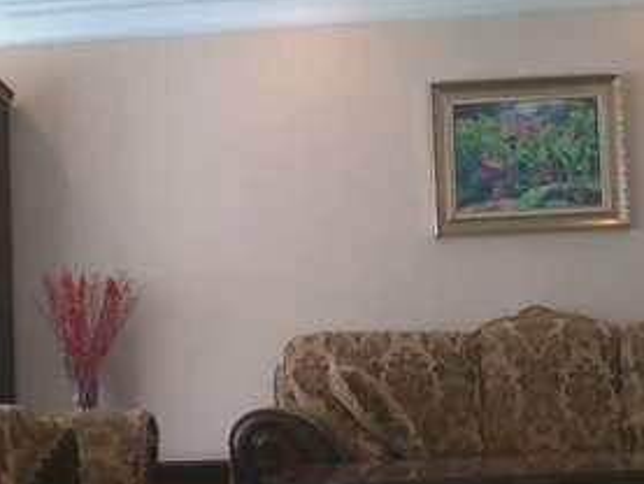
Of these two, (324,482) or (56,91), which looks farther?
(56,91)

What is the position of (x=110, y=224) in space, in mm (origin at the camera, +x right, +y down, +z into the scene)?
(-856, -64, 3719)

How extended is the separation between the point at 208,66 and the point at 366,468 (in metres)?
2.318

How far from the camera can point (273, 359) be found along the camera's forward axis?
3.592 m

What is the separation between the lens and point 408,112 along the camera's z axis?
12.381 feet

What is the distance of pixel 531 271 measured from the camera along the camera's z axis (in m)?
3.630

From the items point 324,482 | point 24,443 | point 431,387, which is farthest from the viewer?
point 431,387

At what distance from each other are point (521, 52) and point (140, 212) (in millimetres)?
1656

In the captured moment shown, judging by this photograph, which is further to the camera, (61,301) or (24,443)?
(61,301)

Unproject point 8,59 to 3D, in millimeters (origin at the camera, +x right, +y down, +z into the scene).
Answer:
(-1298, -744, 3874)

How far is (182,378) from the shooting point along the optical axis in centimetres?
358.7

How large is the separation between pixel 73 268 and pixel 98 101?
2.286 ft

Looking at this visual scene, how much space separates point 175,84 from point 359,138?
781 millimetres

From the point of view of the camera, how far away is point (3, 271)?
3.576 m

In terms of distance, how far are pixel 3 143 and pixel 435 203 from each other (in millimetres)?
1737

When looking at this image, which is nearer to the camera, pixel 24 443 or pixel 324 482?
pixel 24 443

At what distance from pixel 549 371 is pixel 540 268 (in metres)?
0.510

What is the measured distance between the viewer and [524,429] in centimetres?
318.8

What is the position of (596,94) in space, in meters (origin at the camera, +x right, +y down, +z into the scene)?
(1.078, -0.570, 3.742)

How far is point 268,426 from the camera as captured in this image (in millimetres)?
2674

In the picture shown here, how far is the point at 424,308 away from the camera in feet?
11.858

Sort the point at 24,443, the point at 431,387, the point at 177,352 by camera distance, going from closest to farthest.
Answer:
the point at 24,443
the point at 431,387
the point at 177,352

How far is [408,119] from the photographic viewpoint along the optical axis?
12.365 feet
